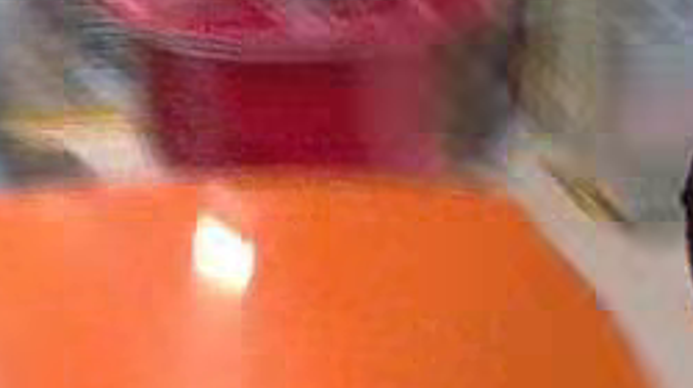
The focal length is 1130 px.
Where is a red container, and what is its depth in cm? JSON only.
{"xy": [270, 73], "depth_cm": 32.4}
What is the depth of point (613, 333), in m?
0.22
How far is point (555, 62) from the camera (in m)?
0.36
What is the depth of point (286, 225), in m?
0.28
